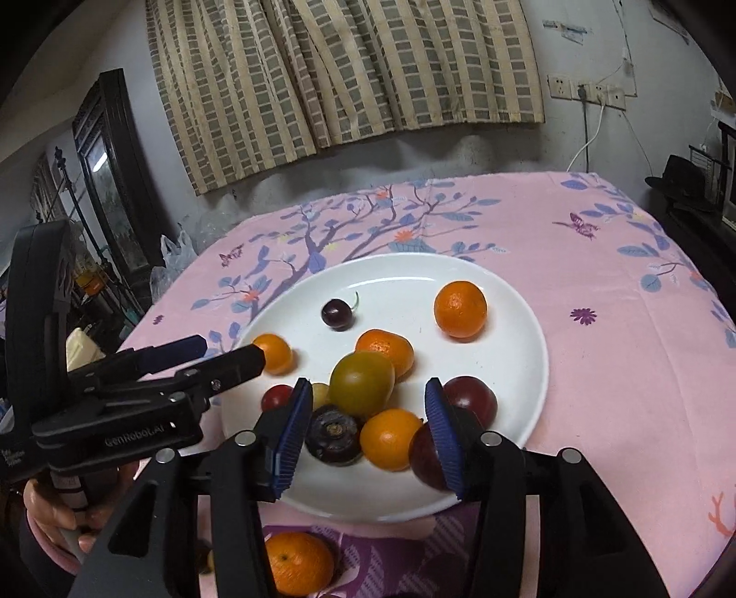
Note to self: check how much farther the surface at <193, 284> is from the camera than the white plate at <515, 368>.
about 11.1 inches
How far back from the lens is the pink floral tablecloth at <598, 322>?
about 7.6 inches
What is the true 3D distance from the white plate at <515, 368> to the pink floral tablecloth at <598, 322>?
about 4.1 inches
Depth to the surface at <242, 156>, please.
about 37.9 inches
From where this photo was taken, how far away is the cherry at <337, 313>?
about 10.2 inches
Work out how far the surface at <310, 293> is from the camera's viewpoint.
about 11.8 inches
